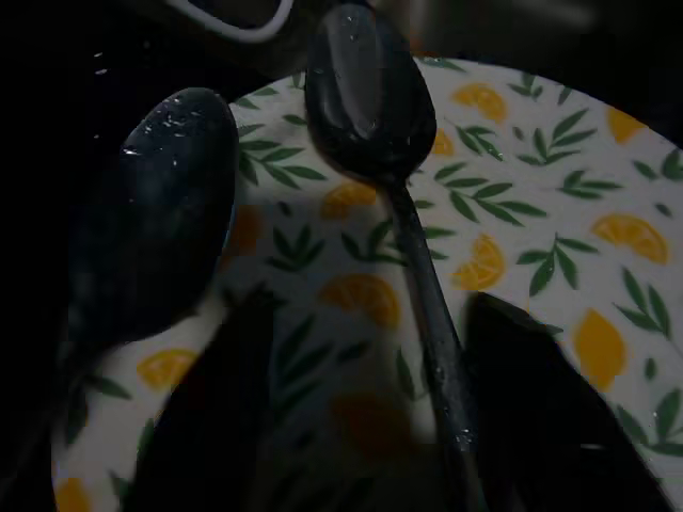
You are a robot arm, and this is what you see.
Guess how far the spot at pixel (503, 150) is from the lens. [m] Leave out the unit.
0.149
What's the distance to the spot at pixel (335, 280) from the camera position in m? Leave out the unit.
0.125
Which would the camera see as farther away: the spot at pixel (116, 338) or the spot at pixel (291, 188)?
spot at pixel (291, 188)
